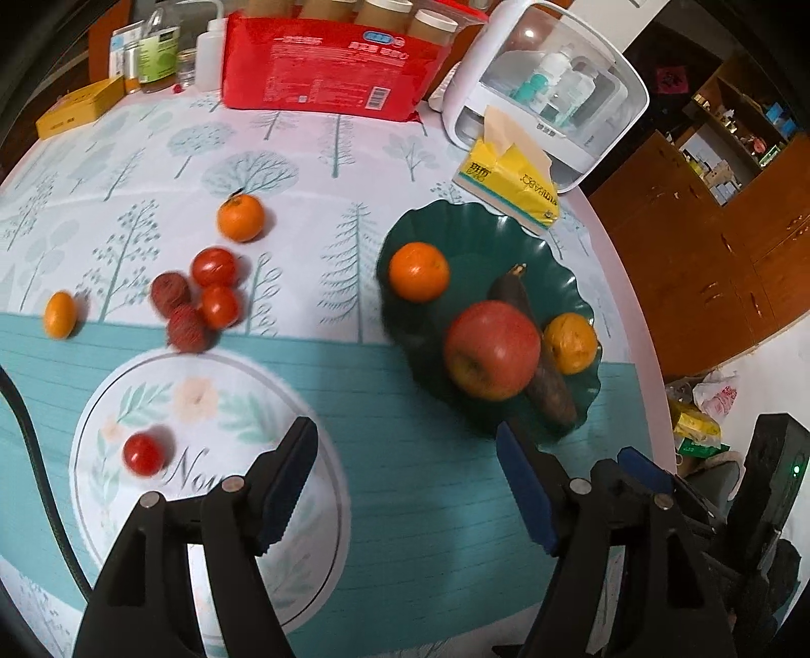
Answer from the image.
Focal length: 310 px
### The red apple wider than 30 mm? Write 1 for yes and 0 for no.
1

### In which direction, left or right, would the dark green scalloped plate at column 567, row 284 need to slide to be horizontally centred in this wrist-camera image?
left

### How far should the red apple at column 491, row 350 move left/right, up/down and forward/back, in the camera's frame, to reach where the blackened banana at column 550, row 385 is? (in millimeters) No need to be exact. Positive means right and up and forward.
(60, -29, 38)

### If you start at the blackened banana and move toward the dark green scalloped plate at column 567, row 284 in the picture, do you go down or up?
up

